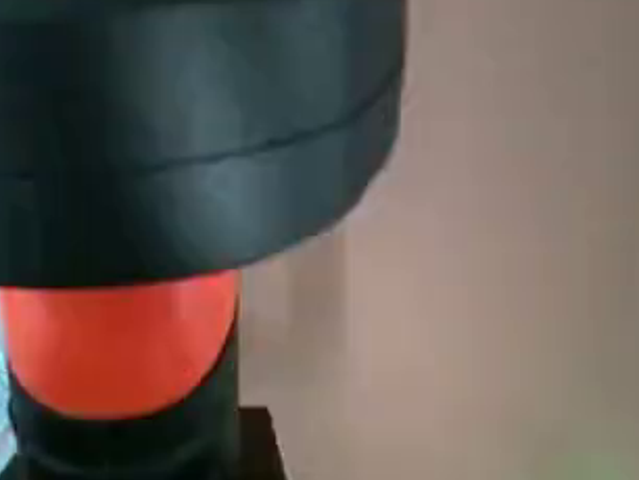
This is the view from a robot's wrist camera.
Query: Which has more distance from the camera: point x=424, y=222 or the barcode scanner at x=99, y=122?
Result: Point x=424, y=222
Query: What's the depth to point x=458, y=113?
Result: 46.0 centimeters
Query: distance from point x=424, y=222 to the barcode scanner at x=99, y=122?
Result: 45.5 centimeters
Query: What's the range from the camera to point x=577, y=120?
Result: 44.6 centimeters
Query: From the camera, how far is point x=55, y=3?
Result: 6.0 centimeters
